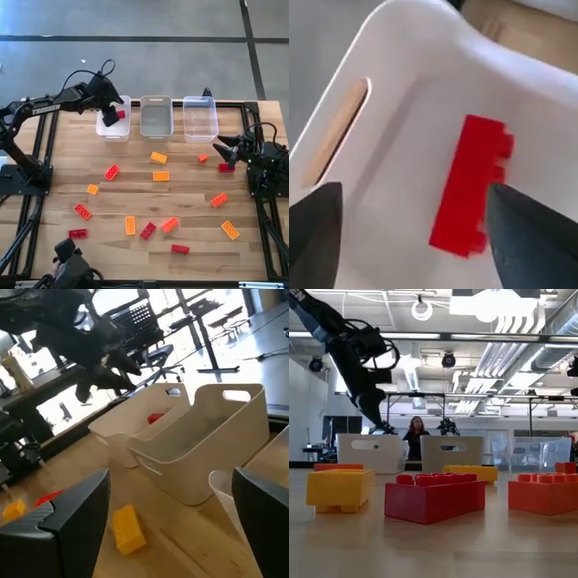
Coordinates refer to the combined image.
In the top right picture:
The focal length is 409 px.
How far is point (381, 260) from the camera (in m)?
0.221
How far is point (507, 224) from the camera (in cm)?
9.2
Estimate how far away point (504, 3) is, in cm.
23.5
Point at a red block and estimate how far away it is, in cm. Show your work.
Pixel: (467, 186)
Endpoints: (454, 253), (492, 119)
Apparent span = √((492 − 454)² + (253 − 119)²) = 139 px
Physical span ≈ 6.4 cm
Distance = focal length × physical span ÷ apparent span = 409 × 6.4 ÷ 139 = 18.8 cm
